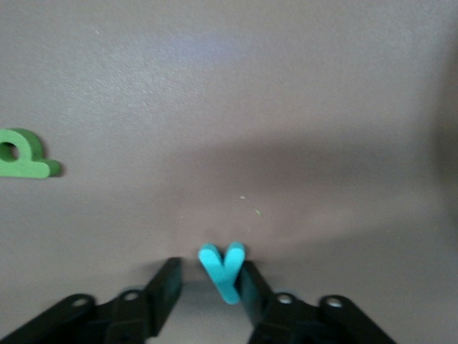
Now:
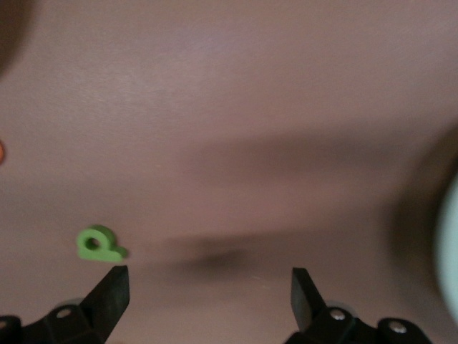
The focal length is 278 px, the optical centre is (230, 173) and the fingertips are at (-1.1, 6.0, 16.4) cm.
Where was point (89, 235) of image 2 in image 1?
[2, 139]
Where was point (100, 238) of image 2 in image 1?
[20, 143]
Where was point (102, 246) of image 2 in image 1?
[23, 155]
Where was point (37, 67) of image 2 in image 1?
out of view
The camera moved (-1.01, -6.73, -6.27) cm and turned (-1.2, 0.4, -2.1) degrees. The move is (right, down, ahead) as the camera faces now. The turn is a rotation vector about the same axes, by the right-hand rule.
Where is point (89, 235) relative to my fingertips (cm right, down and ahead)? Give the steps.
Same point in image 1: (2, 139)
Lens distortion: small
Corrected for the turn = (2, 139) rotated by (1.2, -0.4, 2.1) degrees = (0, 124)
Parallax in y = 124 - 235 = -111 px
Pixels from centre = 124 - 173 = -49 px
Depth = (focal length * move down - pixels from centre * move ahead) / parallax = (278 * (-6.73) - (-49) * (-6.27)) / (-111) = (-1870.94 - 307.23) / (-111) = -2178.17 / (-111) = 19.6 cm
Right of the camera ~ -10.1 cm
Down from the camera ~ 4.4 cm
Offset = (right, down, depth) - fingertips = (-10.1, 4.4, 19.6) - (-1.1, 6.0, 16.4) = (-9.0, -1.6, 3.2) cm
Between the fingers? no
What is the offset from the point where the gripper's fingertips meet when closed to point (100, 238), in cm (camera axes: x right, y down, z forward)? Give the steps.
Same point in image 1: (20, 143)
Lens distortion: small
Corrected for the turn = (20, 143) rotated by (1.2, -0.4, 2.1) degrees = (18, 129)
Parallax in y = 129 - 238 = -109 px
Pixels from centre = 129 - 173 = -44 px
Depth = (focal length * move down - pixels from centre * move ahead) / parallax = (278 * (-6.73) - (-44) * (-6.27)) / (-109) = (-1870.94 - 275.88) / (-109) = -2146.82 / (-109) = 19.7 cm
Right of the camera = (x - centre x) * depth / focal length = (100 - 230) * 19.7 / 278 = -9.2 cm
Down from the camera = (y - centre y) * depth / focal length = (238 - 173) * 19.7 / 278 = 4.6 cm
Offset = (right, down, depth) - fingertips = (-9.2, 4.6, 19.7) - (-1.1, 6.0, 16.4) = (-8.1, -1.4, 3.3) cm
Between the fingers? no
